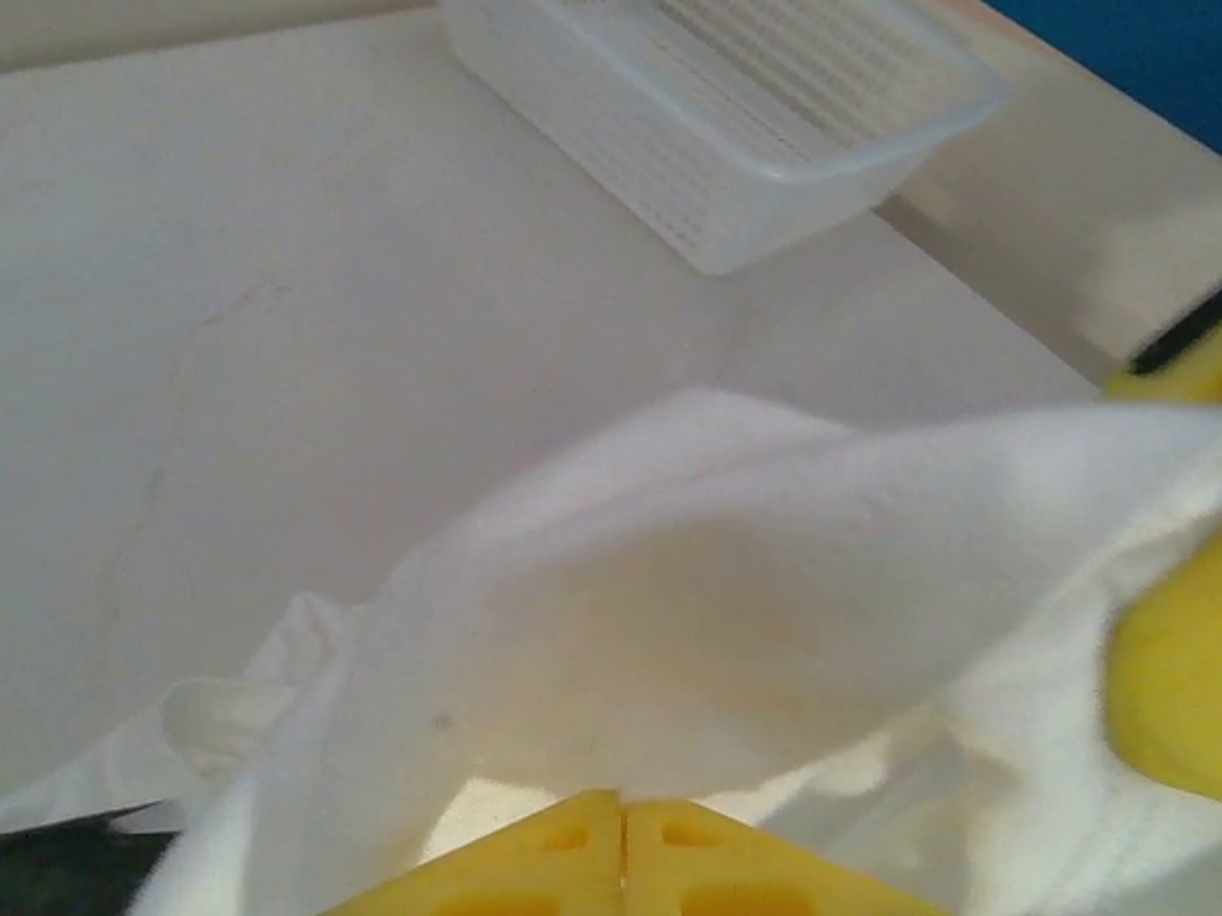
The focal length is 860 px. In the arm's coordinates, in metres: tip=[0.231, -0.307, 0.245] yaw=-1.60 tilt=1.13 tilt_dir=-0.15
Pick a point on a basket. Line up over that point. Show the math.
Basket: at (706, 153)
Where the gripper would land: below the image
Gap right in the image ≈ 0.077 m
Gap up in the image ≈ 0.386 m
Image right, in the arm's axes = (cos(yaw), sin(yaw)) = (cos(-1.60), sin(-1.60)) = (-0.029, -1.000)
Image up, in the arm's axes = (-sin(yaw), cos(yaw)) = (1.000, -0.029)
Move = gap right · image right + gap up · image up = 0.077 · (-0.029, -1.000) + 0.386 · (1.000, -0.029) = (0.384, -0.088) m
Goal = tip + move = (0.231, -0.307) + (0.384, -0.088) = (0.615, -0.395) m
Length of the move = √(0.384² + (-0.088)²) = 0.394 m
Lined up before the move (within 0.02 m)? 0.394 ≥ 0.02, so no
